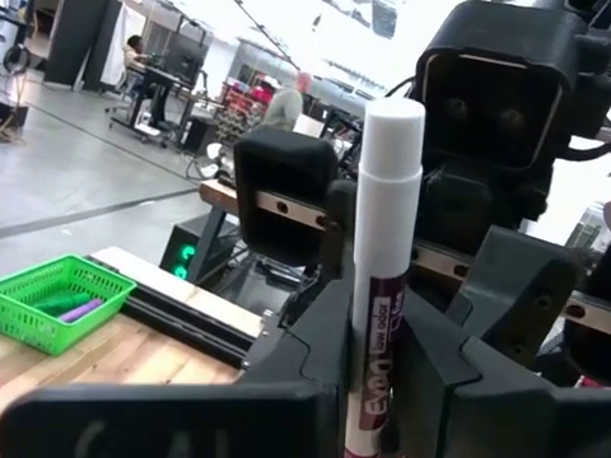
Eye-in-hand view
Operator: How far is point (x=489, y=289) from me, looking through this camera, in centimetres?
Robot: 12.8 centimetres.
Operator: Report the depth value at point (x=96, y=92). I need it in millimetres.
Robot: Close to 5478 millimetres.
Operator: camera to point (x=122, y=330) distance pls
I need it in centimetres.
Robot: 62.5 centimetres, roughly.
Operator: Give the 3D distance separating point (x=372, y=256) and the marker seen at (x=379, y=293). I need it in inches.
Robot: The distance is about 0.3 inches.
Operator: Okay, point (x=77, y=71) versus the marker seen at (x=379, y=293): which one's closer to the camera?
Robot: The marker seen at (x=379, y=293) is closest.
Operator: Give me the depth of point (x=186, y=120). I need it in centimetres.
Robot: It's about 529.3 centimetres away.
